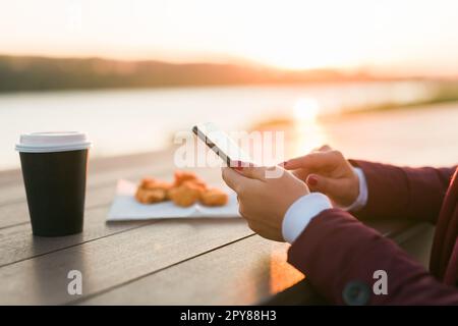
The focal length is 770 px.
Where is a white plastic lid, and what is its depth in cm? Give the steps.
Pixel: (53, 142)
Endpoints: (16, 144), (89, 141)
Span in the image = sqrt((89 - 16)^2 + (144 - 141)^2) = 73 px
True span ≈ 8.4 cm
Depth = focal length * true span / span in the image = 770 * 8.4 / 73 = 88.6 cm
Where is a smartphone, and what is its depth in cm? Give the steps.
Pixel: (220, 143)
Endpoints: (196, 124), (250, 161)
Span in the image = sqrt((250 - 196)^2 + (161 - 124)^2) = 65 px
True span ≈ 7.4 cm
Depth = focal length * true span / span in the image = 770 * 7.4 / 65 = 87.7 cm
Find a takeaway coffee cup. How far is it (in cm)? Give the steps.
Pixel: (55, 180)
Endpoints: (52, 132), (58, 235)
Span in the image = sqrt((58 - 52)^2 + (235 - 132)^2) = 103 px
True span ≈ 12.1 cm
Depth = focal length * true span / span in the image = 770 * 12.1 / 103 = 90.5 cm
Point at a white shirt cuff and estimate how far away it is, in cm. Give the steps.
Pixel: (302, 214)
Endpoints: (283, 237), (323, 195)
Span in the image = sqrt((323 - 283)^2 + (237 - 195)^2) = 58 px
True span ≈ 5.9 cm
Depth = focal length * true span / span in the image = 770 * 5.9 / 58 = 78.3 cm
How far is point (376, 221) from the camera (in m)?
1.00
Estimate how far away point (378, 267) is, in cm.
71.6
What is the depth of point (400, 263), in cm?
72.1
